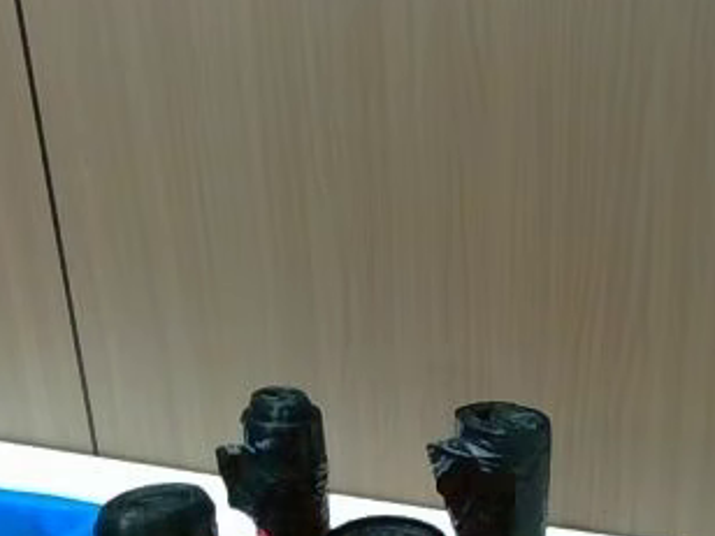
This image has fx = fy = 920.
**Question:** How far from the camera would you say the surface at (604, 302) is? (Unit: centimeters) No need to be exact.
**Answer:** around 58 cm

**Question:** How far back from the lens is the surface at (537, 356)? (Unit: centimeters) No need to be exact.
**Answer:** around 60 cm

**Question:** Please report the distance between the lens and the surface at (616, 388). (Unit: centimeters) No need to be exact.
**Answer:** around 59 cm

**Question:** Say the depth of the surface at (484, 182). (Unit: centimeters) No need to be exact.
**Answer:** around 59 cm

**Question:** Quick one: depth of the surface at (193, 35)? (Unit: centimeters) No need to be exact.
**Answer:** around 65 cm

**Question:** From the camera, how far is the surface at (453, 73)? (Unit: centimeters) No need to be exact.
**Answer:** around 58 cm

**Question:** depth of the surface at (114, 110)
(Unit: centimeters) No need to be exact.
**Answer:** around 69 cm

